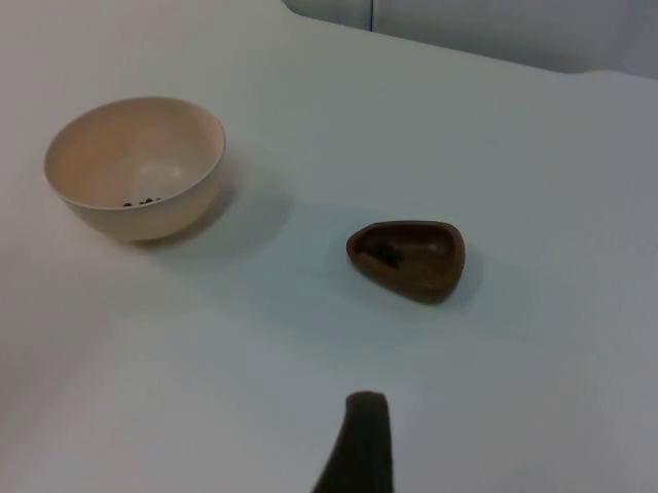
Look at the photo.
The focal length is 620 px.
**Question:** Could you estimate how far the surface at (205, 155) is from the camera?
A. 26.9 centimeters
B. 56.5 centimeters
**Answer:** B

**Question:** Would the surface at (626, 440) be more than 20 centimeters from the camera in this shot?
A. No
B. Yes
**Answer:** B

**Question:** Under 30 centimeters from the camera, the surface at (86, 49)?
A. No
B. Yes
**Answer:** A

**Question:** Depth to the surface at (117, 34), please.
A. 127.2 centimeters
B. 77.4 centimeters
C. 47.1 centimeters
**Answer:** B

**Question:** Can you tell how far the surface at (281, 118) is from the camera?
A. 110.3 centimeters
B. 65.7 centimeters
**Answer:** B

